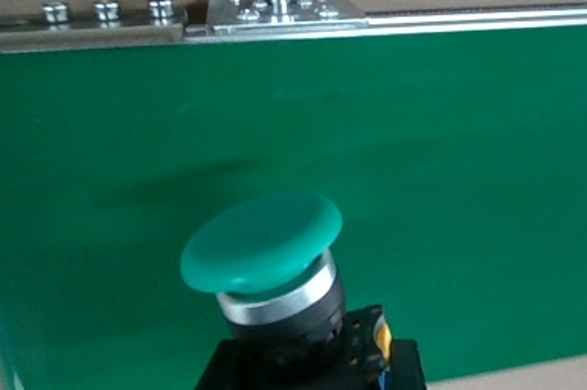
need width of the green-capped button at (x=261, y=242)
Use mm. 39mm
